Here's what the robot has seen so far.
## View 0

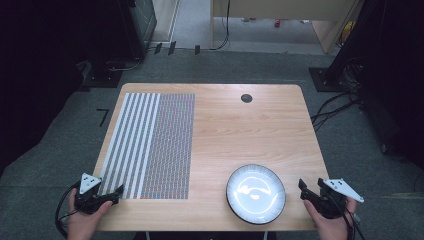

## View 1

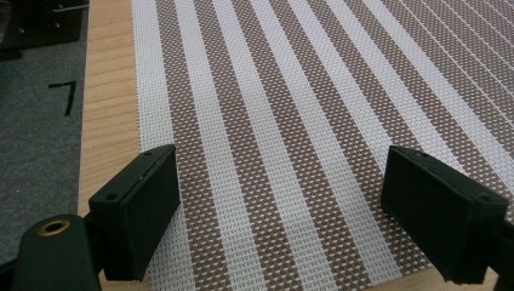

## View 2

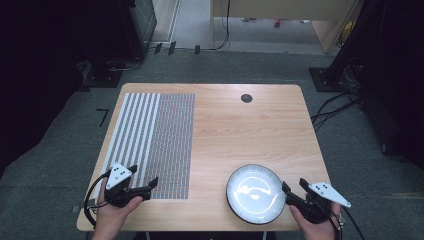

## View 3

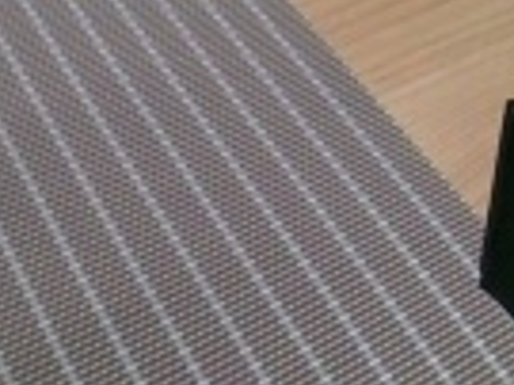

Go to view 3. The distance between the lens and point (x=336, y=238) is 218 mm.
